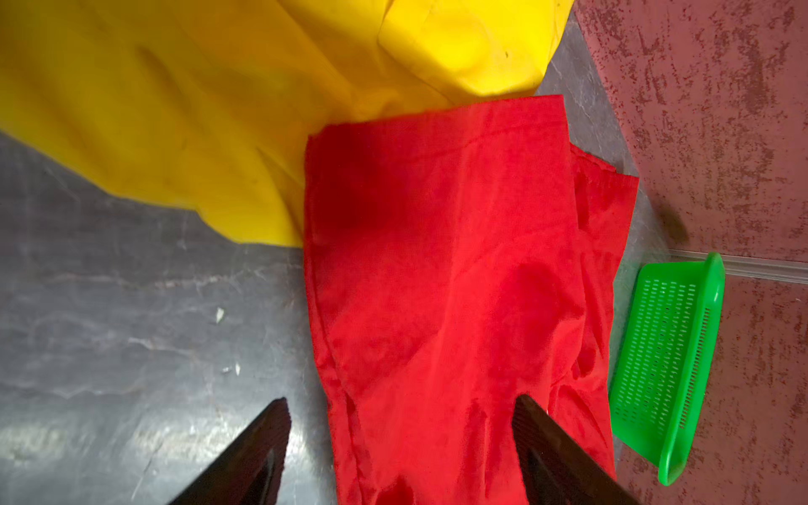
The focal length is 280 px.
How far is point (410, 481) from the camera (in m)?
0.219
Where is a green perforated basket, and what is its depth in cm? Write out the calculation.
Location: (671, 332)
Edges: (642, 455), (688, 262)
Size in the image = sqrt((688 - 642)^2 + (455 - 262)^2) = 198 px
Actual size ≈ 31.4 cm
Distance = focal length * actual size / size in the image = 280 * 31.4 / 198 = 44.4 cm
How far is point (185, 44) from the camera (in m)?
0.099
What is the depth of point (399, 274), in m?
0.150
